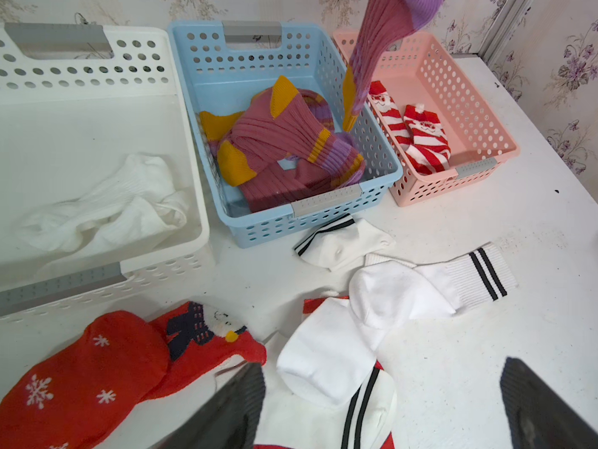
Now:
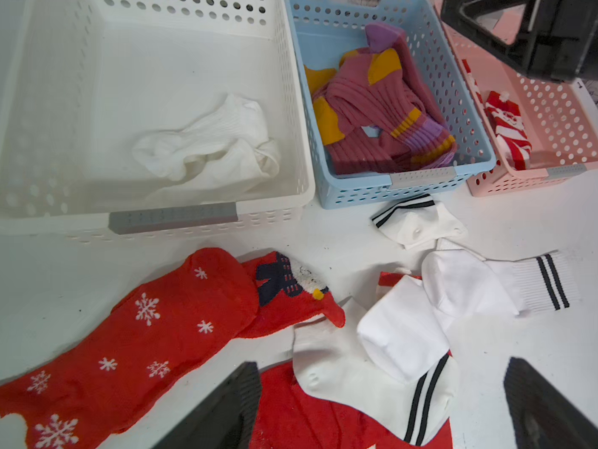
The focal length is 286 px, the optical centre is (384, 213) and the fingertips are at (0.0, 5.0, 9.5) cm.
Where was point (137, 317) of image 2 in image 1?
[27, 402]
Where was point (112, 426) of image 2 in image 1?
out of view
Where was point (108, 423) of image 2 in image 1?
out of view
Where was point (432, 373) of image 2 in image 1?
[363, 391]
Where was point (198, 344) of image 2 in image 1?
[100, 416]
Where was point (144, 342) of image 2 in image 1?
[37, 427]
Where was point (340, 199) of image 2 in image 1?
[253, 236]
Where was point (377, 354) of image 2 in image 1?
[301, 385]
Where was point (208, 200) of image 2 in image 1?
[95, 265]
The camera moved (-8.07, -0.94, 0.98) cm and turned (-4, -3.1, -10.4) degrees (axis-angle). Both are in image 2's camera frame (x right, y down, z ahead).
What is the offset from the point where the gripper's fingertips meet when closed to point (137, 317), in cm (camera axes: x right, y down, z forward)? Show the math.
Match in image 1: (27, 402)
Lens distortion: small
With the camera's turn undone = (27, 402) rotated by (4, 3.1, 10.4) degrees = (52, 305)
Shift in x = 52 - 137 = -85 px
Pixels from centre = 52 - 384 = -332 px
Depth = (focal length × move right - pixels from centre × move ahead) / shift = (286 × (-8.07) - (-332) × 0.98) / (-85) = (-2308.02 - (-325.36)) / (-85) = -1982.66 / (-85) = 23.3 cm
Right of the camera ≈ -20.2 cm
Down from the camera ≈ 8.0 cm
Offset = (right, down, depth) - fingertips = (-20.2, 8.0, 23.3) - (0.0, 5.0, 9.5) = (-20.2, 3.0, 13.8) cm
Between the fingers? no
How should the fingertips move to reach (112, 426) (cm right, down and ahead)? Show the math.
Match in image 1: out of view, so can't triangulate
Depth by eye ≈ 21.4 cm
Right of the camera ≈ -20.4 cm
Down from the camera ≈ 15.0 cm
Offset = (right, down, depth) - fingertips = (-20.4, 15.0, 21.4) - (0.0, 5.0, 9.5) = (-20.4, 10.0, 11.9) cm
Between the fingers? no
